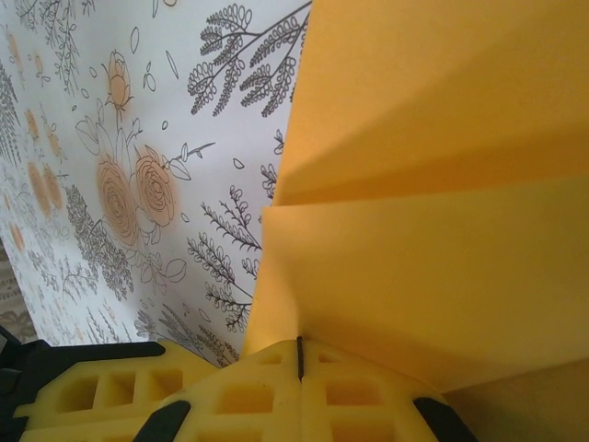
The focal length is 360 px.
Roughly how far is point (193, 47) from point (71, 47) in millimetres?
89

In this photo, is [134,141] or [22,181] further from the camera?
[22,181]

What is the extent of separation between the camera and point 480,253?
0.166 feet

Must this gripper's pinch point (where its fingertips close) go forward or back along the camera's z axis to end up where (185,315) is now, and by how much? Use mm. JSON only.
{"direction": "forward", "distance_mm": 48}

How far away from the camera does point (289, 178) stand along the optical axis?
76 millimetres

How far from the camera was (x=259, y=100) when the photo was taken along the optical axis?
0.080 metres

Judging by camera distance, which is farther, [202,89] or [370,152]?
[202,89]

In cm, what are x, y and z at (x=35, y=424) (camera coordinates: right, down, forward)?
(-6.9, 5.4, 9.4)

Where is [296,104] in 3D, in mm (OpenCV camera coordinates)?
(0, -22, 69)

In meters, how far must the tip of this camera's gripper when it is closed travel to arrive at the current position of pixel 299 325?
0.011

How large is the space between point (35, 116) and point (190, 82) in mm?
172

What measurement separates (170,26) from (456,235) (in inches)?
3.53

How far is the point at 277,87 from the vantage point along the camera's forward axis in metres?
0.076

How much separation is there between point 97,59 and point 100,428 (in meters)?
0.123

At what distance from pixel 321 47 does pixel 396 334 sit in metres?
0.053

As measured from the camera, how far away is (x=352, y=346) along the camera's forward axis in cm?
7.7

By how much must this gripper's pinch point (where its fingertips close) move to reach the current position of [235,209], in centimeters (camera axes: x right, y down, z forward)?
(-1.8, -3.9, 0.5)

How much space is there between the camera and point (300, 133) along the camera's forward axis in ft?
0.229

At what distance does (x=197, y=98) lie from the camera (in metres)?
0.096

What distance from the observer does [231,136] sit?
3.57 inches

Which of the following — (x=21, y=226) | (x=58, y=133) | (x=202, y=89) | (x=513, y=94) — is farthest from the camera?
(x=21, y=226)

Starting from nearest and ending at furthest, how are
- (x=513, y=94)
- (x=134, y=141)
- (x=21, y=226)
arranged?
(x=513, y=94) < (x=134, y=141) < (x=21, y=226)

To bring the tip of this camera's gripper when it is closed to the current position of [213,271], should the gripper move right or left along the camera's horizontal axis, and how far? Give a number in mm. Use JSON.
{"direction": "left", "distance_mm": 28}

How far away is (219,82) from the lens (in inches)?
3.45

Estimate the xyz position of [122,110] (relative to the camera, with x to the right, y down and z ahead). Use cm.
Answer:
(-6.3, -4.0, 12.9)

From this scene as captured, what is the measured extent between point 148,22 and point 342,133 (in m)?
0.076

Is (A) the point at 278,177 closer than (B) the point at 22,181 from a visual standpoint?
Yes
